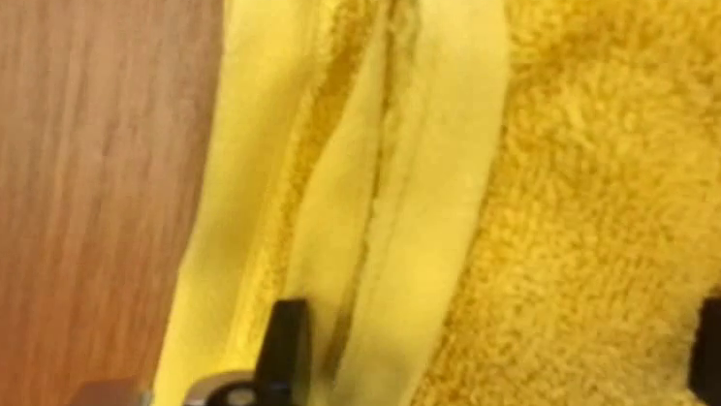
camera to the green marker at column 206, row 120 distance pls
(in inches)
I can't tell, because I don't see any green marker.
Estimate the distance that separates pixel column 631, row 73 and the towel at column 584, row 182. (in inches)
0.9 inches
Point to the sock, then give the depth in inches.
I can't spot any sock.
